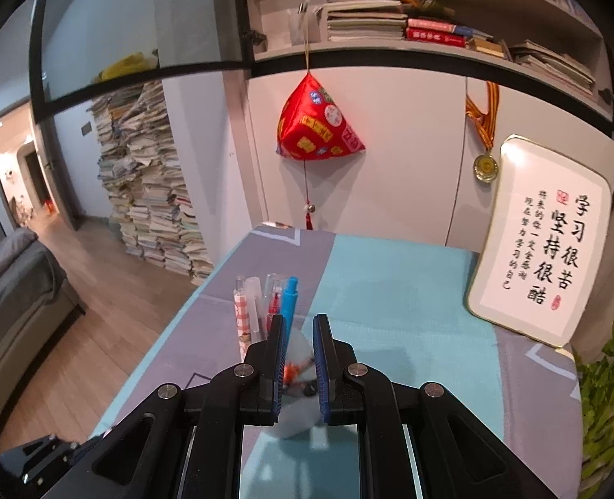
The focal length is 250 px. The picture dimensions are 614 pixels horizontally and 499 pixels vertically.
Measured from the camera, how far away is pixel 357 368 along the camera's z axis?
7.7 cm

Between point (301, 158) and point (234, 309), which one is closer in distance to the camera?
point (234, 309)

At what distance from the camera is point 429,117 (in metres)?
0.436

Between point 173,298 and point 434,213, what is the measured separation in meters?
1.138

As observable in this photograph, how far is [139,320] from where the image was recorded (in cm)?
95.5

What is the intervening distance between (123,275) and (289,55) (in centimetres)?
147.5

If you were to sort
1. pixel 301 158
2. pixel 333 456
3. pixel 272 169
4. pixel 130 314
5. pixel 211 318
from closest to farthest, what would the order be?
pixel 333 456
pixel 211 318
pixel 301 158
pixel 272 169
pixel 130 314

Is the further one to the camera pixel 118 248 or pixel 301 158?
pixel 118 248

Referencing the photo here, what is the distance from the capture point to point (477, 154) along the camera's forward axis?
43.5 centimetres

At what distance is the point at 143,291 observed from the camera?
112.0 cm

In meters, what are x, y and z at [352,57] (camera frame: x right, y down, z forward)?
(0.104, -0.427, 0.430)

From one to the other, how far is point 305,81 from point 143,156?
0.797 meters

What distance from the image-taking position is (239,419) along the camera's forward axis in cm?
5.9

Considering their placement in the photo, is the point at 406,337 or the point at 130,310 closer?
the point at 406,337

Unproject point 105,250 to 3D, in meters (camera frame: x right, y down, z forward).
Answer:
(-1.584, -0.005, 1.515)

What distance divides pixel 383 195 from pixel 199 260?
0.835m

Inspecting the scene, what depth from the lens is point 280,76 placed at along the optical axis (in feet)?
1.605

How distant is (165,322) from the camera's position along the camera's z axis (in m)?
0.955

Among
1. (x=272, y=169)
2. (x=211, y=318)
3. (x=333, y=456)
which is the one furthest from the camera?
(x=272, y=169)

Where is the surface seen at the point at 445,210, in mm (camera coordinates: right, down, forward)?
(340, -97, 545)

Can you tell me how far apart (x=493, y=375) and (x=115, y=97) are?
1502mm

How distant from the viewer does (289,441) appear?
0.599ft

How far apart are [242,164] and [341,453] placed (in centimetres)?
64.5
